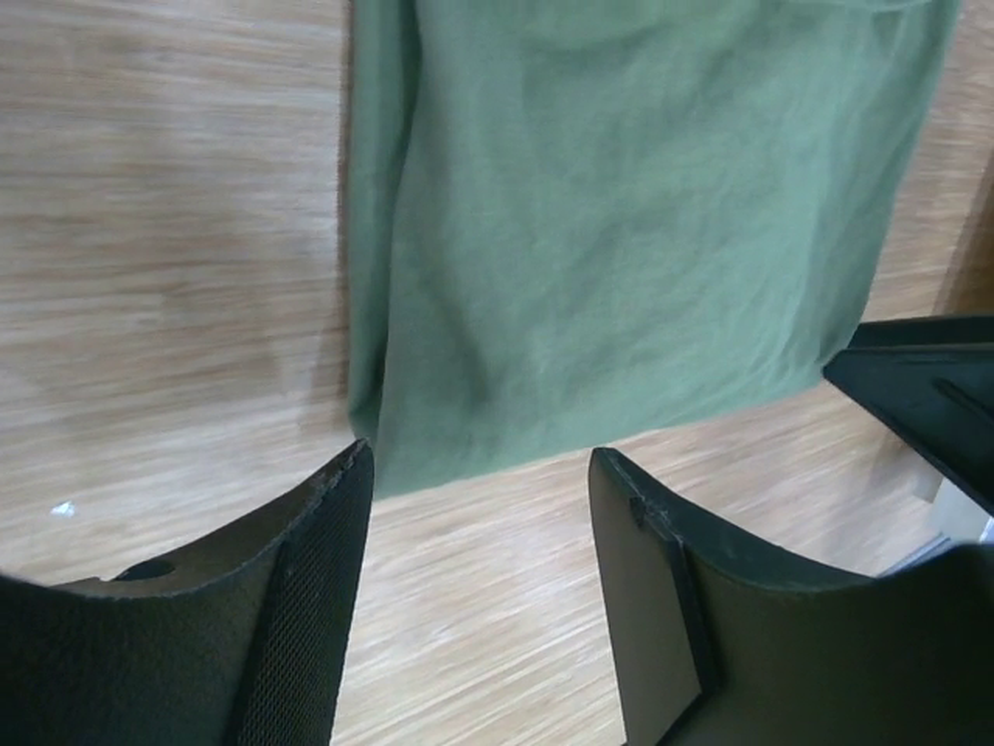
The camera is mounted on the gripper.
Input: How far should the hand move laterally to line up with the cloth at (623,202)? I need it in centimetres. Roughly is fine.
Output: 4 centimetres right.
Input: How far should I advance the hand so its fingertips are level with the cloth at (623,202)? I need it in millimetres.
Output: 73 millimetres.
